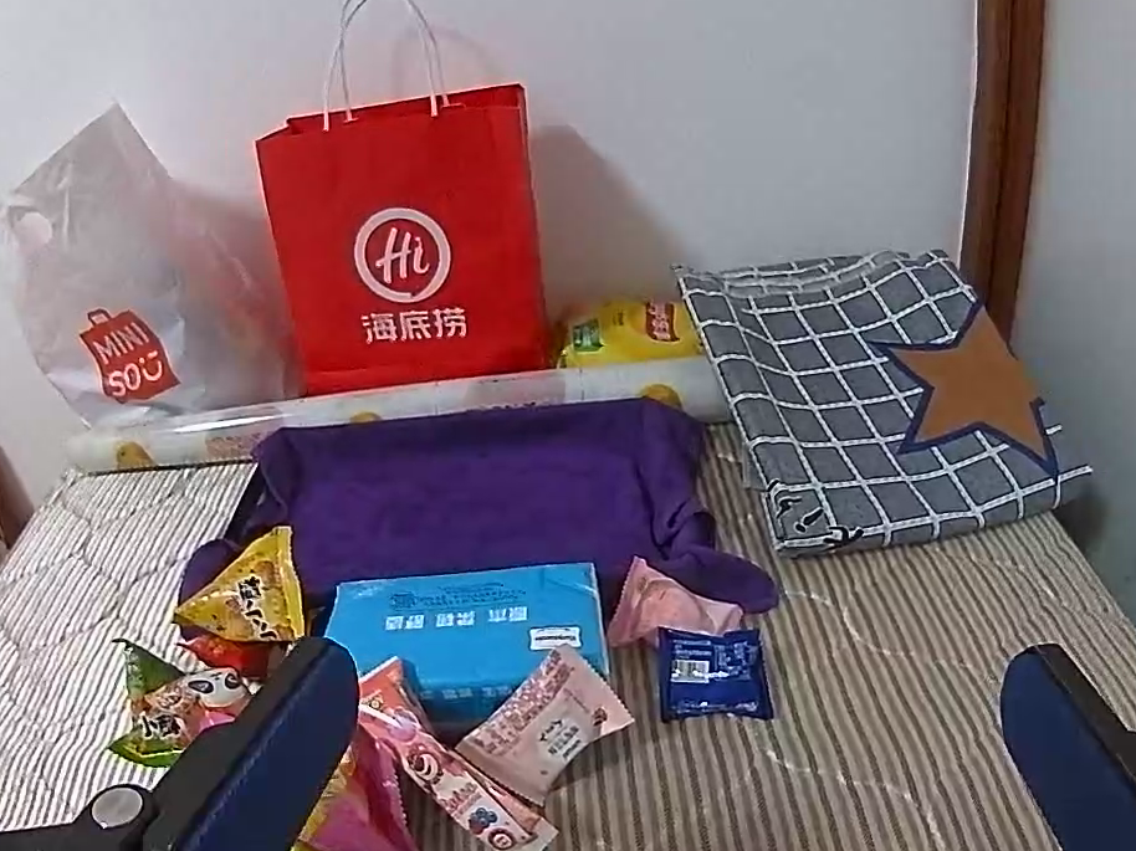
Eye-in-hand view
1. In this picture, how far from the camera is the folded checked cloth?
I'd estimate 61.3 cm.
2. I'm about to grab the small dark blue packet. How wide is it?
About 6.1 cm, judging by the image.
3. How far does the small dark blue packet lie from the point of view of this shot?
I'd say 40.1 cm.
